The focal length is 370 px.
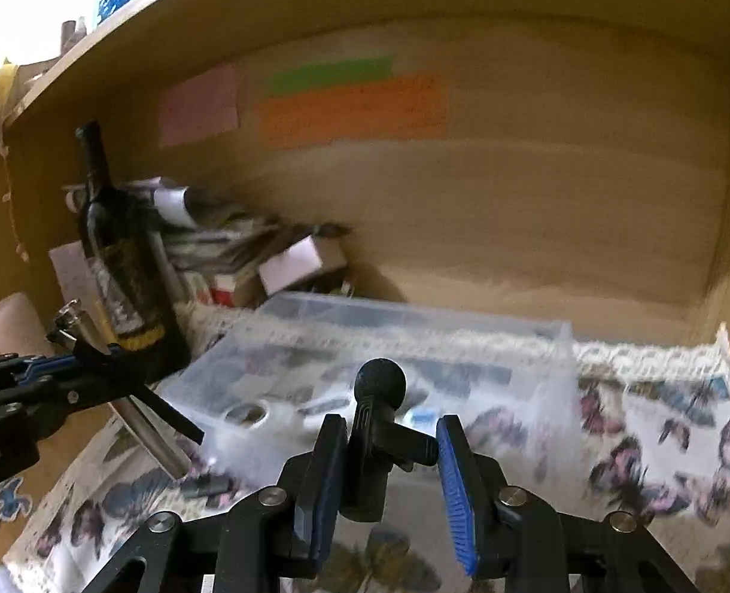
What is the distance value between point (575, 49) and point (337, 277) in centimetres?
35.1

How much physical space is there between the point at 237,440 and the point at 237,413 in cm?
5.6

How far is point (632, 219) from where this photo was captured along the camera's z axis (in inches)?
11.91

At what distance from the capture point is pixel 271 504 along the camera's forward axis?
71 millimetres

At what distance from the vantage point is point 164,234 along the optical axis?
1.160ft

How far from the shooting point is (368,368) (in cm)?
13.7

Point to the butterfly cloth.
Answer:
(697,480)

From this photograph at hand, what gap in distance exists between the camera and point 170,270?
14.09 inches

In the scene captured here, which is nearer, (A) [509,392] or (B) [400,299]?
(A) [509,392]

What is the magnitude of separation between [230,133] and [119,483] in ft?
1.30

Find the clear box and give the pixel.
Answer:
(493,360)

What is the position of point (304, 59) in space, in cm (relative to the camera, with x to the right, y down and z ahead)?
(-6.8, -25.9, 34.0)

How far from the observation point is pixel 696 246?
27.9cm

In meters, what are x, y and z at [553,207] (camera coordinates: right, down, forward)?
(0.187, -0.094, 0.331)

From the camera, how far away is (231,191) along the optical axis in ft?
1.45

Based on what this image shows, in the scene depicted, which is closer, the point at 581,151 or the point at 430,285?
the point at 581,151

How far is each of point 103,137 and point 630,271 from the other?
2.339 feet

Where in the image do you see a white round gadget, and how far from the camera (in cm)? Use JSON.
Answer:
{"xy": [245, 416], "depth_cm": 24.8}

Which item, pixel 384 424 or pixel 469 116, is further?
pixel 469 116

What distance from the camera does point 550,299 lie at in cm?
37.4
